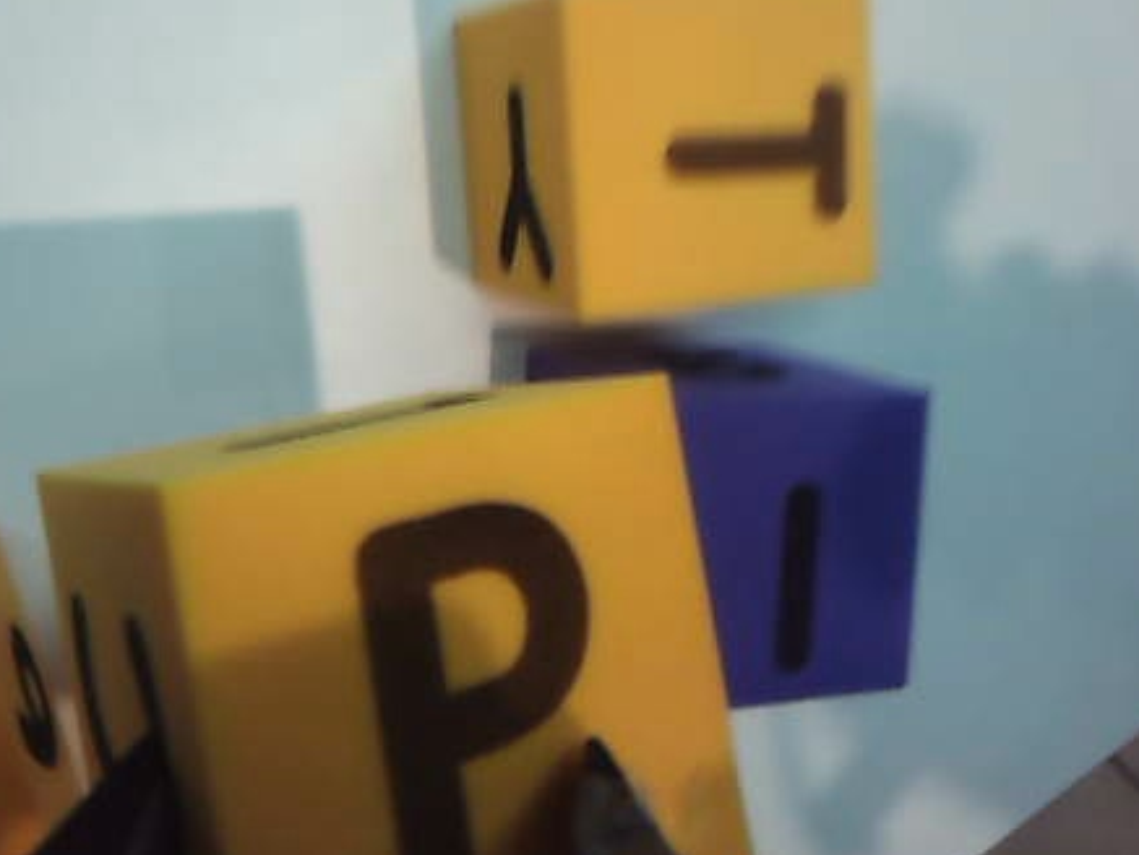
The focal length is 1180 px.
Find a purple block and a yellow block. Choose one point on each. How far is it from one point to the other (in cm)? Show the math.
Purple block: at (806, 452), depth ≈ 18.4 cm
Yellow block: at (689, 118), depth ≈ 17.1 cm
Gap in the image plane ≈ 5.4 cm
Depth gap = 18.4 - 17.1 = 1.3 cm
Distance = √(gap in the image plane² + depth gap²) = √(5.4² + 1.3²) = 5.6 cm
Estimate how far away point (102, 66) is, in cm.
19.1
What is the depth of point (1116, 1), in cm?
25.7
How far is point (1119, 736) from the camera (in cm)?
28.4
